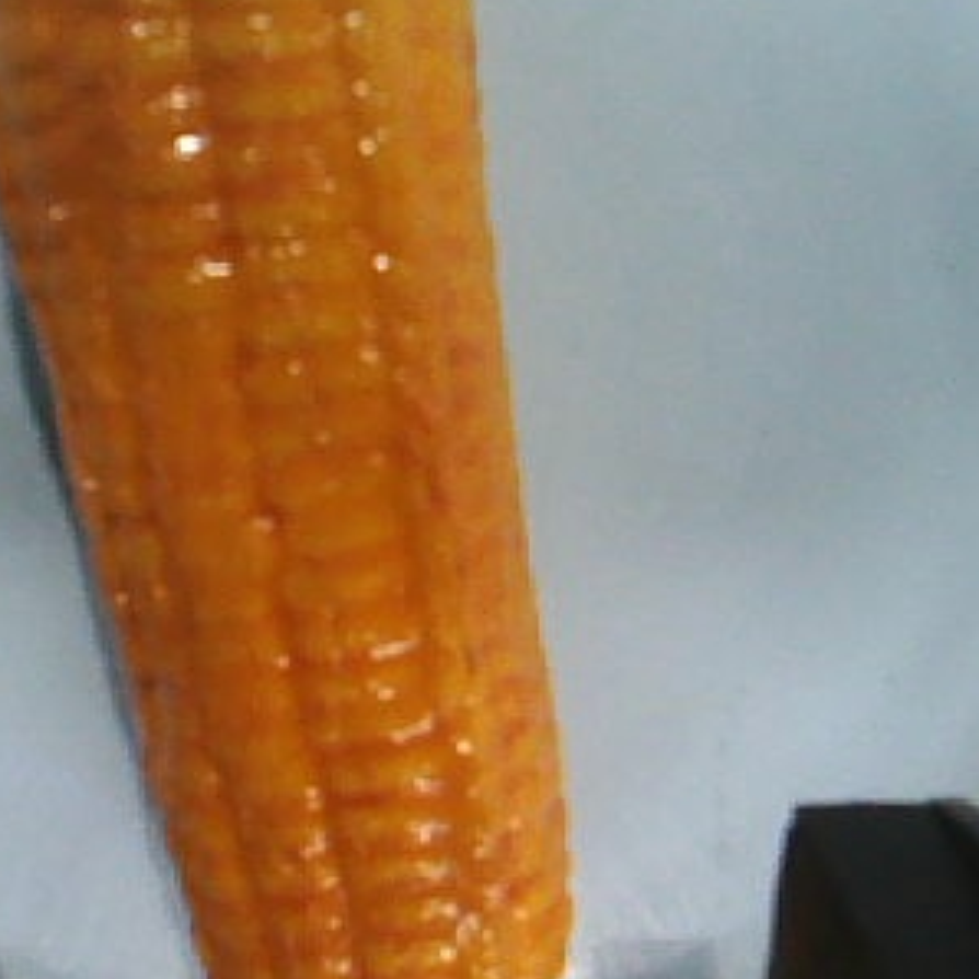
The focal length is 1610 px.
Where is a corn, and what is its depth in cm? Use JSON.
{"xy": [218, 27], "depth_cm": 12.3}
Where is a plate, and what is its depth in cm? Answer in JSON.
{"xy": [911, 175], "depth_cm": 16.9}
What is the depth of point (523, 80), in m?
0.17
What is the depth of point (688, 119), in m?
0.17
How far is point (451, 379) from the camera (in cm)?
13.3
